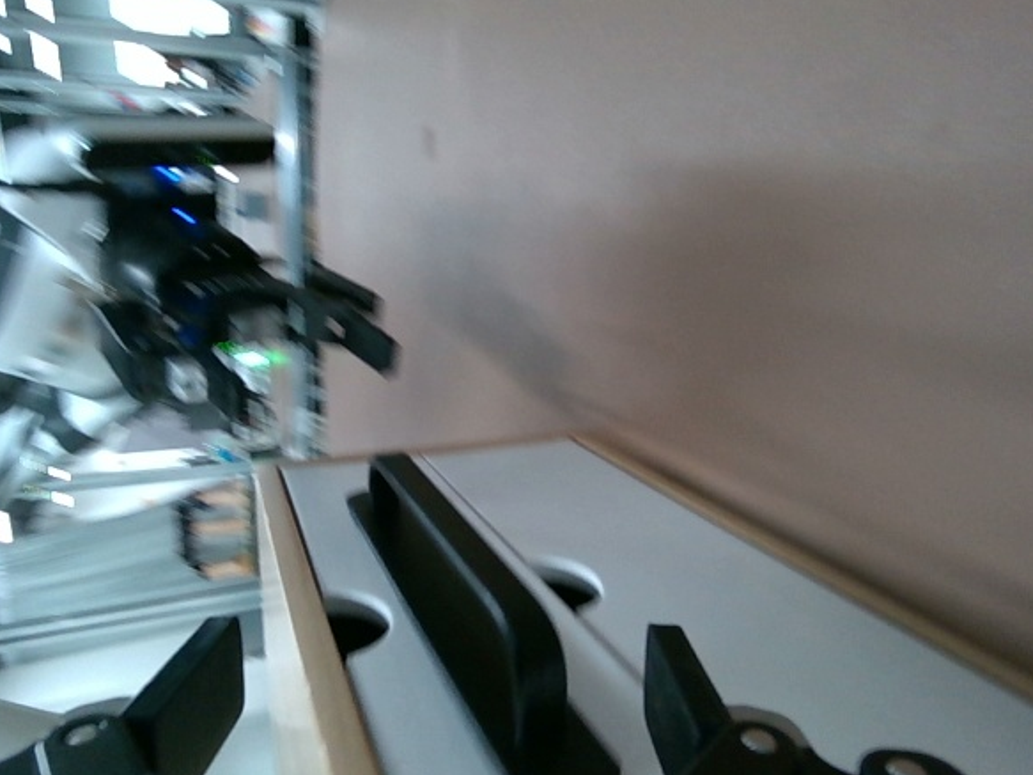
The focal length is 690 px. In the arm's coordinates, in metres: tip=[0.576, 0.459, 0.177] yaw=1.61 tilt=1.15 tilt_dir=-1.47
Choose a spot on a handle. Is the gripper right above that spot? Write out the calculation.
Handle: pixel (473, 625)
Where the gripper would land: (502, 624)
Error right in the image ≈ -0.019 m
Error up in the image ≈ -0.009 m
Image right, in the arm's axes = (cos(yaw), sin(yaw)) = (cos(1.61), sin(1.61)) = (-0.039, 0.999)
Image up, in the arm's axes = (-sin(yaw), cos(yaw)) = (-0.999, -0.039)
Move = error right × image right + error up × image up = -0.019 × (-0.039, 0.999) + (-0.009) × (-0.999, -0.039) = (0.010, -0.019) m
Target = tip + move = (0.576, 0.459) + (0.010, -0.019) = (0.586, 0.440) m
Length of the move = √(0.010² + (-0.019)²) = 0.021 m
Lined up (within 0.02 m)? 0.021 ≥ 0.02, so no
